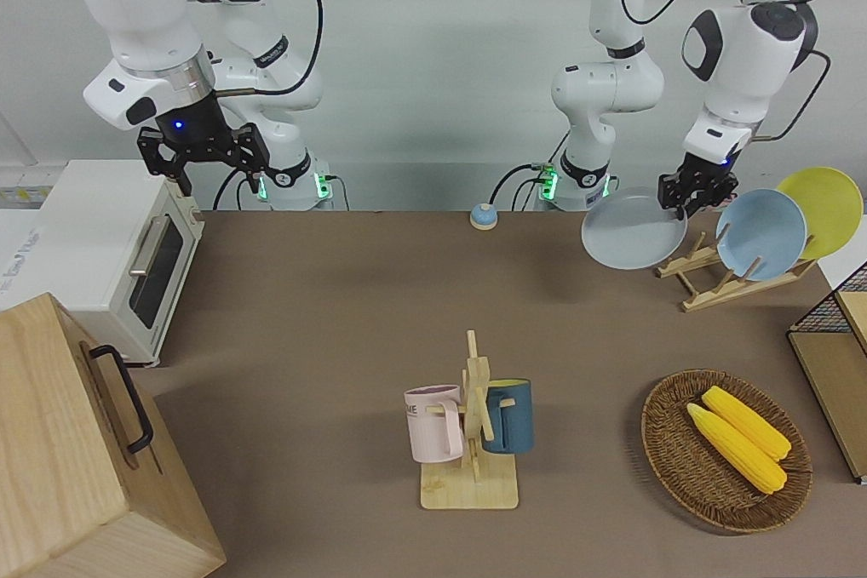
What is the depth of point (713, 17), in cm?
75.2
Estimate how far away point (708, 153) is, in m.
0.760
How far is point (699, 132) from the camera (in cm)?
77.3
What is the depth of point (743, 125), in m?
0.755
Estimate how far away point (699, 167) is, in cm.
83.4
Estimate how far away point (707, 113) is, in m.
0.775
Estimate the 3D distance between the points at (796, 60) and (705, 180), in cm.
20.2
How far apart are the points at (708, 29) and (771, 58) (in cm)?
11.2
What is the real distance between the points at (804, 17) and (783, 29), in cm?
13.1
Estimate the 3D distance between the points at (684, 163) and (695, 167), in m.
0.024
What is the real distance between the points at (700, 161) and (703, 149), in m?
0.071
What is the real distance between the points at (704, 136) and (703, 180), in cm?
12.6
